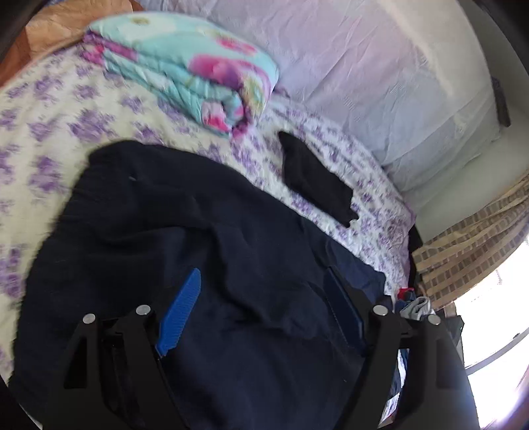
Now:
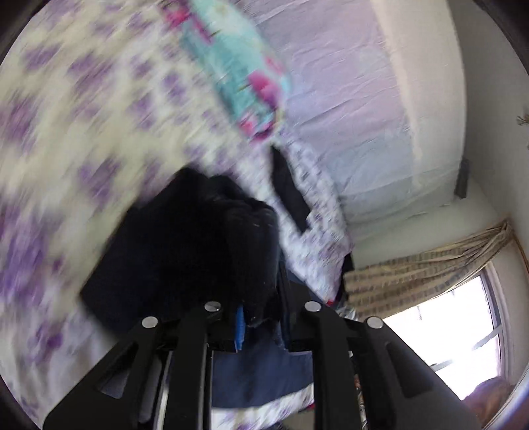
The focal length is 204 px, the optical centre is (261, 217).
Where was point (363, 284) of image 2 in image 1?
[435, 260]
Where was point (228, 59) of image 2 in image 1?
[158, 60]
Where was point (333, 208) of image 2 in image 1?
[380, 181]
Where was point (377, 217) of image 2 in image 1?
[432, 176]
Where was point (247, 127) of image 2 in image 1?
[216, 121]
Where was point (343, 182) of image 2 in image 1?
[382, 146]
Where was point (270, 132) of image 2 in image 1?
[250, 117]
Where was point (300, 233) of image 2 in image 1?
[345, 226]
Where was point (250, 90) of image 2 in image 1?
[199, 80]
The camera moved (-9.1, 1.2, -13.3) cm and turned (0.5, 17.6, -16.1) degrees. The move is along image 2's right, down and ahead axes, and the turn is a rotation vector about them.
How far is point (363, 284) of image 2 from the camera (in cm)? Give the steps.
Same point in image 1: (435, 260)
Lens distortion: too large to triangulate
Estimated depth ~ 98.2 cm
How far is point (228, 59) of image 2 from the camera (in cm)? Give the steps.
Same point in image 1: (158, 60)
Lens distortion: too large to triangulate
Estimated depth ~ 32.7 cm
